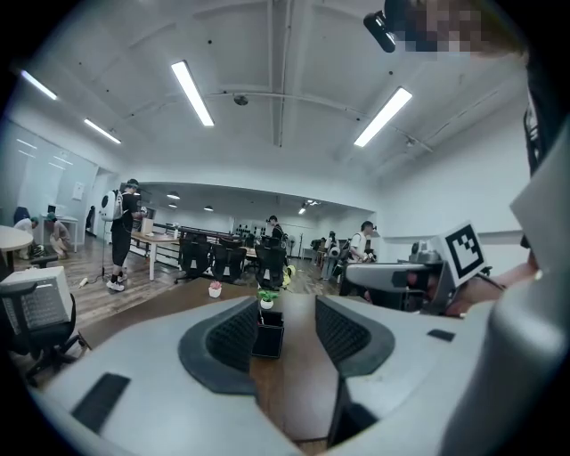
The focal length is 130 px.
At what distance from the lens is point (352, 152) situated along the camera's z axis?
8.934 ft

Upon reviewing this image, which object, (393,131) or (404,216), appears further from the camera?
(404,216)

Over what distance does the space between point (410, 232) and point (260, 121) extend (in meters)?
3.94

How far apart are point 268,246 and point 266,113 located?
2.64 meters

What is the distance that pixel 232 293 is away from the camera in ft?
2.37

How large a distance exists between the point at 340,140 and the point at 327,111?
33.31 inches

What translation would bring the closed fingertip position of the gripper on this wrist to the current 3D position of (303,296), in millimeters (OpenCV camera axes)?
(100, 410, 734)

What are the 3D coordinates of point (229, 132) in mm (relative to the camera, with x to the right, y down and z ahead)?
(-1477, -2438, 2842)

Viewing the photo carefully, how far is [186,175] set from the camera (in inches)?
115.81

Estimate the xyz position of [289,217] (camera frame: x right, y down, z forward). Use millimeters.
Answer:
(65, -374, 5039)

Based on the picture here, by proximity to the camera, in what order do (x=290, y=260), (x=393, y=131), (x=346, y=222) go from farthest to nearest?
(x=290, y=260) → (x=346, y=222) → (x=393, y=131)

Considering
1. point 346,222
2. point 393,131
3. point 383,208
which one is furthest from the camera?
point 346,222

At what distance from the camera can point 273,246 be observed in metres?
1.97

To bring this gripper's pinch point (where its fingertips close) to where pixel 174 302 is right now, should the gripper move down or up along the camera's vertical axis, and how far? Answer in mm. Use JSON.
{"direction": "down", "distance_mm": 295}

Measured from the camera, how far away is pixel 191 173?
2.95 meters

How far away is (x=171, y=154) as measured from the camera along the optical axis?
2938 millimetres

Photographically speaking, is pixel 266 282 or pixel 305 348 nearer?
pixel 305 348

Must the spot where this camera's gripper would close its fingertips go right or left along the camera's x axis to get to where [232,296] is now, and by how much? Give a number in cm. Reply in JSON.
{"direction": "left", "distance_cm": 32.0}

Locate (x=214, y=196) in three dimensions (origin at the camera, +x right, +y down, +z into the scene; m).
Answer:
(-2.798, -1.200, 4.698)

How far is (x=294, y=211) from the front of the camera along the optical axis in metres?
5.04

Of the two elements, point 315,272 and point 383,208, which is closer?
point 383,208

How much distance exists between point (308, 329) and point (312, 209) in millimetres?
4764

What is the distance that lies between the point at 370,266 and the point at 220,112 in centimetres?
364.1

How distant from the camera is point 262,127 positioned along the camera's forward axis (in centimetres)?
267.8

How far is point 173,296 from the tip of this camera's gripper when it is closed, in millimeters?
762

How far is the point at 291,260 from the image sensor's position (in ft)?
17.34

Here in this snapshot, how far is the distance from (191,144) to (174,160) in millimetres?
699
